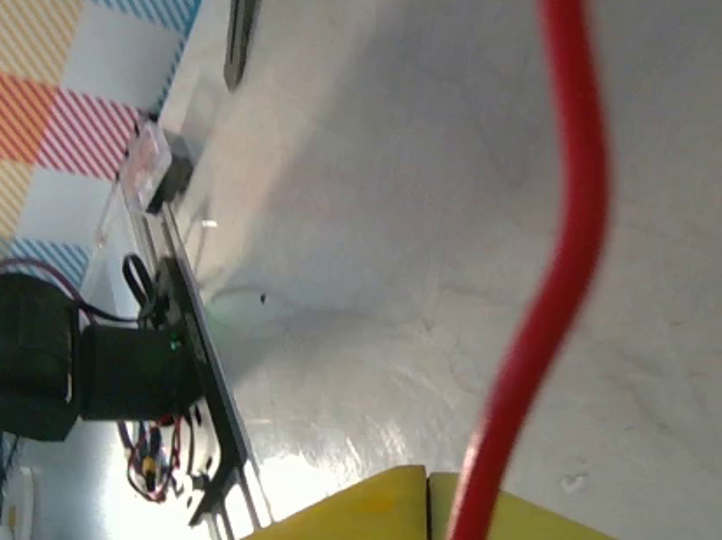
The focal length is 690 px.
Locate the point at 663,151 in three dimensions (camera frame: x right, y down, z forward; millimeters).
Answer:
(91, -36, 198)

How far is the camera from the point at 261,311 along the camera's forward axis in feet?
1.333

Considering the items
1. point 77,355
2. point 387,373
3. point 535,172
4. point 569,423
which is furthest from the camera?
point 77,355

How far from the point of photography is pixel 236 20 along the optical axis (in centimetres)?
48.6

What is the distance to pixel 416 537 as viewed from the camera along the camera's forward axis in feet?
0.238

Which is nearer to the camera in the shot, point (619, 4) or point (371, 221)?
point (619, 4)

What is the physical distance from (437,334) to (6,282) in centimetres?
27.0

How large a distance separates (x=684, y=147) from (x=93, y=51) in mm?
585

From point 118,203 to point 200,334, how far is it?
0.286 meters

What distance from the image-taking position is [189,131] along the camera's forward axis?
0.556m

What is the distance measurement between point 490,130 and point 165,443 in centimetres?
32.7

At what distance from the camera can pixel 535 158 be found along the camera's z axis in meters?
0.242

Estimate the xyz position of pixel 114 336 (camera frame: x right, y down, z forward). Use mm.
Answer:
(-153, 41, 443)

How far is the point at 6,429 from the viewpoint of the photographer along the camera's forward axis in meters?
0.399

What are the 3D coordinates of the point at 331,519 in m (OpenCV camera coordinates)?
(-0.003, 0.028, 0.077)

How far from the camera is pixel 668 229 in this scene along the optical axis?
7.63 inches

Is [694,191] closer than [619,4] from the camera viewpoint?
Yes

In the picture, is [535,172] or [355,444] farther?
[355,444]

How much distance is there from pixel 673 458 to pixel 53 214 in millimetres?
686

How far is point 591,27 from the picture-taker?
0.746 ft

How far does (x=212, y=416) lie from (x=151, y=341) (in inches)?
2.74

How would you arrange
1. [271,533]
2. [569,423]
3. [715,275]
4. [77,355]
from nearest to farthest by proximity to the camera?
[271,533]
[715,275]
[569,423]
[77,355]

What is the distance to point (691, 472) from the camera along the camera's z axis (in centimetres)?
17.9
